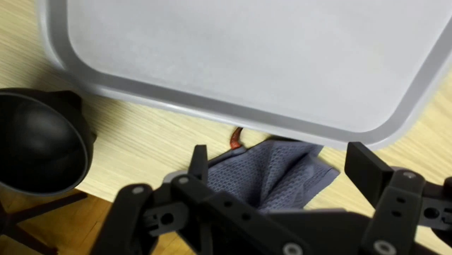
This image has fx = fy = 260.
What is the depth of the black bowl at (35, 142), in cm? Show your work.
True size ≈ 11.4 cm
Edges: (48, 91), (48, 196)
Size in the image = 196 - 91 = 105 px
Distance = focal length * true size / size in the image = 260 * 11.4 / 105 = 28.2 cm
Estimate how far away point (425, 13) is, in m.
0.260
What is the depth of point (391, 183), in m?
0.104
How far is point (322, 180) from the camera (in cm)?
35.3
